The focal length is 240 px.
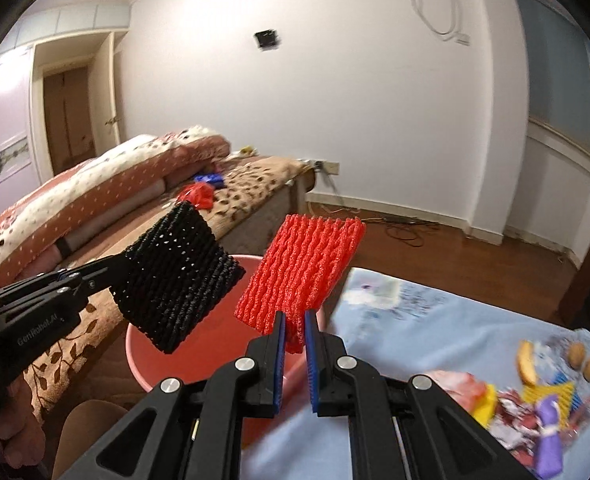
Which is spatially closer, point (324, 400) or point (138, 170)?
point (324, 400)

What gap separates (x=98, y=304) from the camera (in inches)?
10.91

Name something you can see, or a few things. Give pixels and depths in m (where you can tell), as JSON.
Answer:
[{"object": "blue-clothed table", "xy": [435, 324], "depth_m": 0.253}, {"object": "red foam net sleeve", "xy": [302, 273]}, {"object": "purple roll", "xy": [550, 442]}]

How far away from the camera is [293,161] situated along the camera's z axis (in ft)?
2.956

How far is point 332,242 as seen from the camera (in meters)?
0.153

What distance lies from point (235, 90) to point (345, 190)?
1.170m

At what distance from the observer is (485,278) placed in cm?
104.6

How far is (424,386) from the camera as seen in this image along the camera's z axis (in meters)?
0.060

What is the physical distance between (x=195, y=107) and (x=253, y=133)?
0.644 metres

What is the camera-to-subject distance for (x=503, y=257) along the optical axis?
118.0cm

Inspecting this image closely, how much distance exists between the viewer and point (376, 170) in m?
1.562

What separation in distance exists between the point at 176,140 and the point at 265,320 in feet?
2.279

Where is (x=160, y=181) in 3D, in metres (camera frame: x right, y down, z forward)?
(-0.377, -0.171, 0.594)

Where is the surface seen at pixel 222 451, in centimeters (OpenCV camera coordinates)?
(-1.8, 5.0, 3.9)

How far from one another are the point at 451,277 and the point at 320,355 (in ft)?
4.221

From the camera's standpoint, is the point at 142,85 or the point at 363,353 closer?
the point at 363,353

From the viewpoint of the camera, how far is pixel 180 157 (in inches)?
24.24

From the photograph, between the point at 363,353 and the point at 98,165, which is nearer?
the point at 363,353
